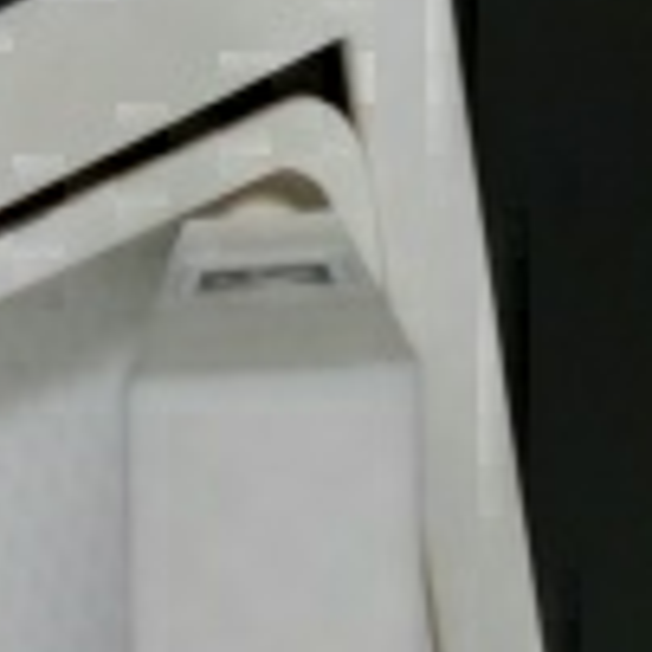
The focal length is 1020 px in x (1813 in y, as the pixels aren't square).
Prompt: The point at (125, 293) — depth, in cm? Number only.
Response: 22.8

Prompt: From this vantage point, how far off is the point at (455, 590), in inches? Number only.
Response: 8.3

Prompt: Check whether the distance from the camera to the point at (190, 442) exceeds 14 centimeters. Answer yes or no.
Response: no

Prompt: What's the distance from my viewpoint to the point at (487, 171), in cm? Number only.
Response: 23.2

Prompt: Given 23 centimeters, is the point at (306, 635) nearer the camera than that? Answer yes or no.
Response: yes

